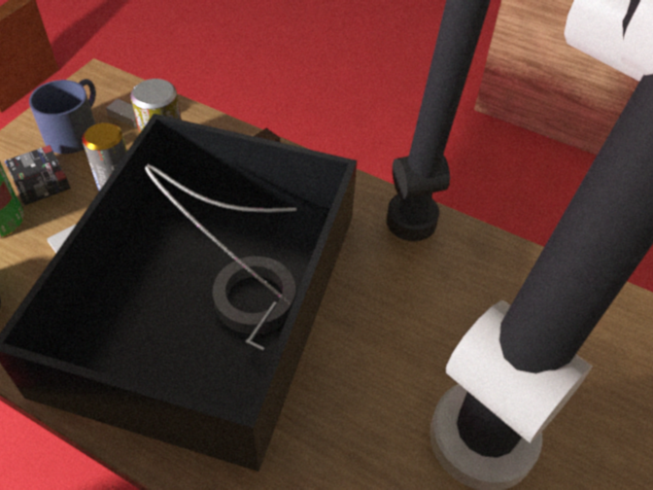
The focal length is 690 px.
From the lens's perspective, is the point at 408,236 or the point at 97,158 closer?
the point at 97,158

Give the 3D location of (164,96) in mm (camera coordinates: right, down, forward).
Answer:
(-234, -215, 998)

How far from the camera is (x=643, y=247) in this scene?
1.778 feet

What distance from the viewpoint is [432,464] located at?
0.795 meters

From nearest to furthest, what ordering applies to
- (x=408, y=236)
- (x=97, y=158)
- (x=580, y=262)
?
(x=580, y=262), (x=97, y=158), (x=408, y=236)

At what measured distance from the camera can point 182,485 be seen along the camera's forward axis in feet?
2.529

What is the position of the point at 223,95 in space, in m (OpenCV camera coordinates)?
(-0.342, -0.492, 2.276)

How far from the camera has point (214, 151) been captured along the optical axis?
98.7 centimetres

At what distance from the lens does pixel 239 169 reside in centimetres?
100.2

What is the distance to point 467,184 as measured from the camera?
2.056m

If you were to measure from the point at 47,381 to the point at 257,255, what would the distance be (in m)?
0.328

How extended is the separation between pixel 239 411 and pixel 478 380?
12.10 inches

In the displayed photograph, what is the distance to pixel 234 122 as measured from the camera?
114.8cm

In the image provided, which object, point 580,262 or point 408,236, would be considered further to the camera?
point 408,236

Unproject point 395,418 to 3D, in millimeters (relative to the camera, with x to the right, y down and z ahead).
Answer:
(82, 208, 829)

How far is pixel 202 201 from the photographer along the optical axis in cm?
103.3

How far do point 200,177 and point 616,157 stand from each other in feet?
2.185

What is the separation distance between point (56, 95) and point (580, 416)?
901 mm

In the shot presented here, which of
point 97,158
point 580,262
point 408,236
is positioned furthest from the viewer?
point 408,236

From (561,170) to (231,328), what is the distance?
1.508 metres

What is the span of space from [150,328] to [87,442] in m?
0.161

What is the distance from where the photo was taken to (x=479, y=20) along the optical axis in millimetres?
705
